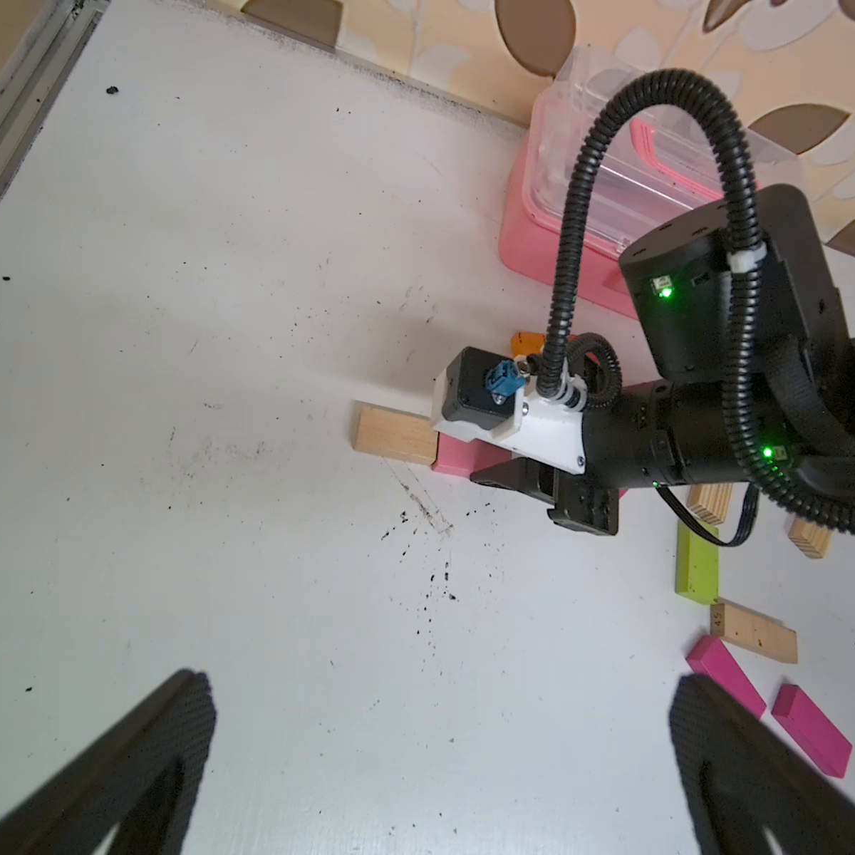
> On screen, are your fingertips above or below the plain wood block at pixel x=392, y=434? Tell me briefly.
In the picture, the fingertips are below the plain wood block at pixel x=392, y=434.
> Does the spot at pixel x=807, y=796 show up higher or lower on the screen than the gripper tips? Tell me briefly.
The spot at pixel x=807, y=796 is lower in the picture.
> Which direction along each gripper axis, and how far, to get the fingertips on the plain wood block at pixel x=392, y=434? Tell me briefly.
Go 3.8 centimetres left, 7.3 centimetres down and 24.2 centimetres forward.
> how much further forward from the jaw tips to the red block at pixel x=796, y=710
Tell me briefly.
Around 17.3 centimetres forward.
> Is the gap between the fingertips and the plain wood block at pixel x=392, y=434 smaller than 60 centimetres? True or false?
true
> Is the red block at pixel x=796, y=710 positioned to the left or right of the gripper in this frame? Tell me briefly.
My answer: right.
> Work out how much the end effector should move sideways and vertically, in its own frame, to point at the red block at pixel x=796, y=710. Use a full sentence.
It's 27.2 centimetres right and 26.3 centimetres down in the gripper's frame.
